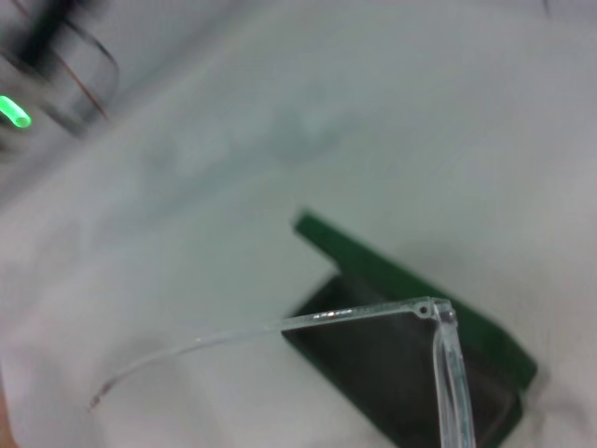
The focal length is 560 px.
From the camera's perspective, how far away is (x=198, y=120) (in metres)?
0.696

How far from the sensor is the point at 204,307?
462mm

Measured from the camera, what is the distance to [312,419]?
0.356m

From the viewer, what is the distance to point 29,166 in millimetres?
702

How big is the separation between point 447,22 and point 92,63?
419mm

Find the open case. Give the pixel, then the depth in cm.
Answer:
[392,374], 35.1 cm

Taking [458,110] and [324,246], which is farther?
[458,110]

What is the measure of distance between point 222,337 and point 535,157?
277 mm

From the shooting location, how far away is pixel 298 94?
2.106ft

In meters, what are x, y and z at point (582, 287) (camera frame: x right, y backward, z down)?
(0.169, -0.347, 0.038)

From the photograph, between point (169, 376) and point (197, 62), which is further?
point (197, 62)

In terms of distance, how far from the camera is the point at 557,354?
32.5cm

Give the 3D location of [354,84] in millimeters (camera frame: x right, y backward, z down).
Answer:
(54, -609, -152)

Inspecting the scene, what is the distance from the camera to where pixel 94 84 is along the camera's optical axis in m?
0.703

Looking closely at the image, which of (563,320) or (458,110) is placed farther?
(458,110)

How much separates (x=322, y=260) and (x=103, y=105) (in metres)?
0.423

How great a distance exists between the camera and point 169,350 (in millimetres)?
444

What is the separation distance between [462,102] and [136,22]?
1.370 ft
